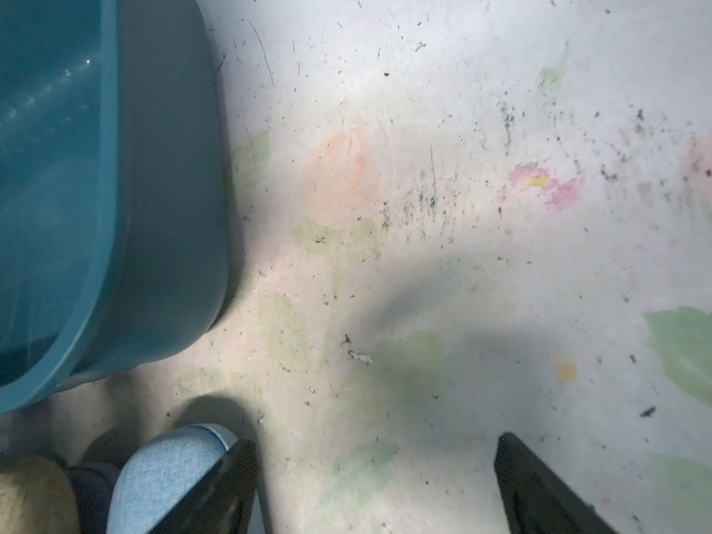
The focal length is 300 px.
| the spot at pixel (408, 95) depth value (cm) | 14.9 |
| camera depth of the spot at pixel (611, 354) (cm) | 10.3 |
| the light blue case at pixel (163, 472) depth estimate (cm) | 12.6 |
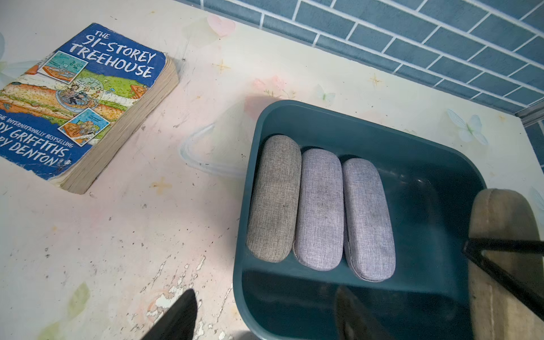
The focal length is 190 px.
| the grey case at pixel (273, 200) depth value (cm) | 23.5 |
| camera depth of the spot at pixel (136, 265) (cm) | 20.6 |
| the spot at pixel (46, 258) depth estimate (cm) | 18.8 |
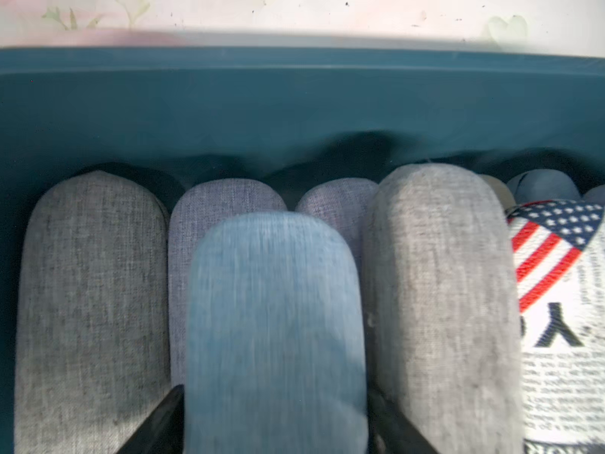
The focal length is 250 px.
| the spot at pixel (21, 76) depth value (cm) | 6.5 |
| camera depth of the teal tub at pixel (195, 110) (cm) | 8.8 |
| the spot at pixel (185, 22) depth estimate (cm) | 15.5 |
